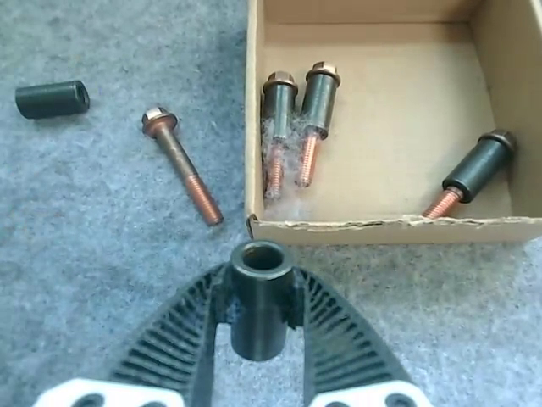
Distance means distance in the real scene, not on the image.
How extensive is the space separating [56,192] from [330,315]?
18.2 centimetres

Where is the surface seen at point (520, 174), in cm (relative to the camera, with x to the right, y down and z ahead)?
(13.1, -1.6, 21.0)

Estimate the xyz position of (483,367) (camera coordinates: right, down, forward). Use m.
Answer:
(0.099, 0.080, 0.188)

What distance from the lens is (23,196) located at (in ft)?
0.695

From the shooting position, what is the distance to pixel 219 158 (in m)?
0.222

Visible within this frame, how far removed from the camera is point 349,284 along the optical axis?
200mm

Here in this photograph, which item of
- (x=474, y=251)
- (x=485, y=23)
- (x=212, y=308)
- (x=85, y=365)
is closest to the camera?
(x=212, y=308)

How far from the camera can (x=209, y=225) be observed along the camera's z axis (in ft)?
0.672

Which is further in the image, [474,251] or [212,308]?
[474,251]

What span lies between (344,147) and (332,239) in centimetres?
6.7

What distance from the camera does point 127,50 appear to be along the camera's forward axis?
247mm

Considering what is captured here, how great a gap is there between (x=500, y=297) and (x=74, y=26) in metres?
0.305

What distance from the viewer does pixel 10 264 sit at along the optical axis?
0.199m

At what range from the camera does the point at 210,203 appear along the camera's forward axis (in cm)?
20.6

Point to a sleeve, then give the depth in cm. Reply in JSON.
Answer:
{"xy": [260, 298], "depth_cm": 11.2}

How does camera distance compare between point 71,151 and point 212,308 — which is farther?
point 71,151

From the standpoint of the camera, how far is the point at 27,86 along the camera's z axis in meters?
0.236

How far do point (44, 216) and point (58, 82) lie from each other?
0.256ft
